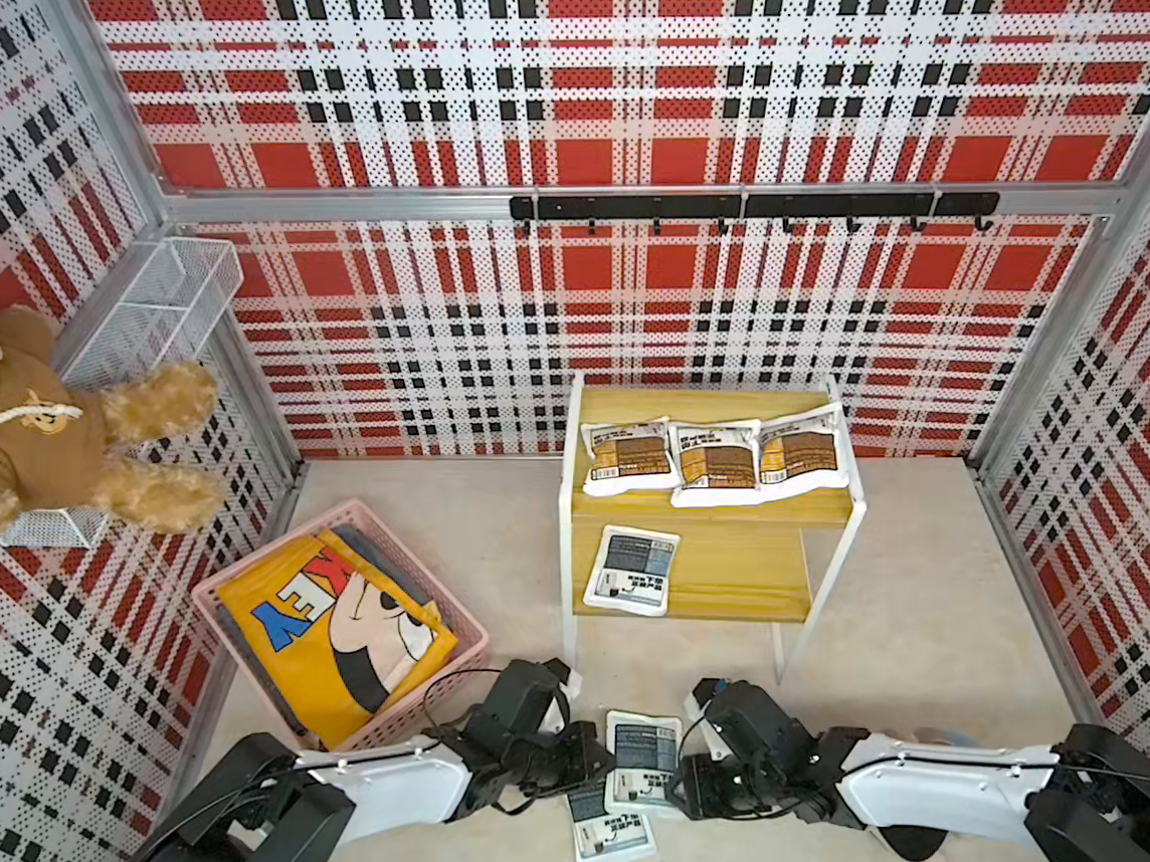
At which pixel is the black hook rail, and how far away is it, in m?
(979, 207), 0.906 m
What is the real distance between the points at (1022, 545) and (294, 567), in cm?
110.7
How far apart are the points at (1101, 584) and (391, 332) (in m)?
1.060
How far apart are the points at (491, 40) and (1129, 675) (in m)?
1.082
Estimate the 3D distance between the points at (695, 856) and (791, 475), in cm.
44.7
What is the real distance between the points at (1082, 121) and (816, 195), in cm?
30.9
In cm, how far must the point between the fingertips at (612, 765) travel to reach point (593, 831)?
7.8
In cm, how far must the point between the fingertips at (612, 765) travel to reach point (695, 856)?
13.7
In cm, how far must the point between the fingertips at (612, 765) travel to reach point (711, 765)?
14.2
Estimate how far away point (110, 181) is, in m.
0.851
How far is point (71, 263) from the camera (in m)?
0.783
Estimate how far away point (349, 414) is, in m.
1.218
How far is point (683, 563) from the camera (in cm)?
92.0
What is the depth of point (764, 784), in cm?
68.8
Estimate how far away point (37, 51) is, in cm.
74.3
